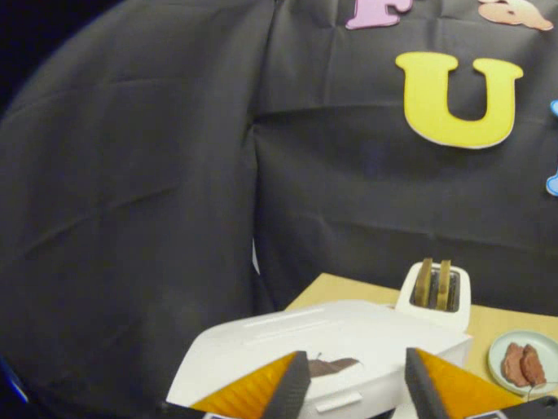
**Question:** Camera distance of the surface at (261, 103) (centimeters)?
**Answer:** The camera is 89.0 centimeters from the surface at (261, 103).

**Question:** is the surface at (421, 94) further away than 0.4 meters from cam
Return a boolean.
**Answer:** true

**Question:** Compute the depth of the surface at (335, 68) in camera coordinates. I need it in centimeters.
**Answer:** Looks like 70.7 centimeters.

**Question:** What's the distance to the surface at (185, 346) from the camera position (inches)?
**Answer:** Roughly 31.2 inches.

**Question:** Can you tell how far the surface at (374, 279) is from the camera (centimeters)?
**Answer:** About 79.3 centimeters.

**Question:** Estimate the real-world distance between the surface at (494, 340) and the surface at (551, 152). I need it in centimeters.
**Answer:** Somewhere around 58.4 centimeters.

